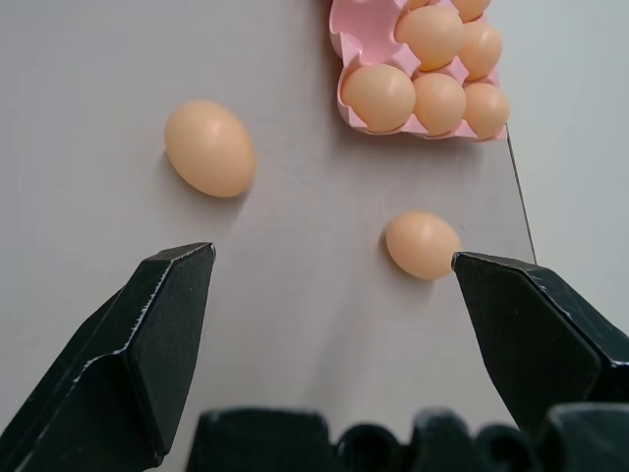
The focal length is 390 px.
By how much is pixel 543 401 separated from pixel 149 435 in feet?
0.224

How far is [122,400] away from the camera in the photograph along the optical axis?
0.060 m

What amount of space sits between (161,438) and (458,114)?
244 mm

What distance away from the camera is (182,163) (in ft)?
0.577

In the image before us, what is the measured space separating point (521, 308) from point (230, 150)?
5.40 inches

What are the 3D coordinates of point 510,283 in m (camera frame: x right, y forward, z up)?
(0.040, 0.076, -0.010)

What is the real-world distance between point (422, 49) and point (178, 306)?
242 millimetres

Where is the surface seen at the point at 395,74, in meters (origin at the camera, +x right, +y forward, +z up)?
(0.050, 0.227, 0.095)

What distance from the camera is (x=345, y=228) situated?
0.735ft

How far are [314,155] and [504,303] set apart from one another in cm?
16.8

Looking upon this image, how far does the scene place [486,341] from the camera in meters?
0.088

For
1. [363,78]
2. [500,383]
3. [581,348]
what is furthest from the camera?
[363,78]

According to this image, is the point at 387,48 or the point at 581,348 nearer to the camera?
the point at 581,348

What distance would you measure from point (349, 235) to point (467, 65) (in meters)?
0.155

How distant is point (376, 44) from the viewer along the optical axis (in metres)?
0.248

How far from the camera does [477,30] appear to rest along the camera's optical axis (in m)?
0.269

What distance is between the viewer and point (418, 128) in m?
0.241

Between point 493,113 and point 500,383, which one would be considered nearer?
point 500,383

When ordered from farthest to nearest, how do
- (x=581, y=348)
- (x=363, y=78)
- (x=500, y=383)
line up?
1. (x=363, y=78)
2. (x=500, y=383)
3. (x=581, y=348)

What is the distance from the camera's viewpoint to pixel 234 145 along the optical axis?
0.176 m

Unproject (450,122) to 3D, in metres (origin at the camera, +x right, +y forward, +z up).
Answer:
(0.089, 0.245, 0.072)

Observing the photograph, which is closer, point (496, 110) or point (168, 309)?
point (168, 309)

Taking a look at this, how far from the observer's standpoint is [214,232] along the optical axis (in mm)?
190
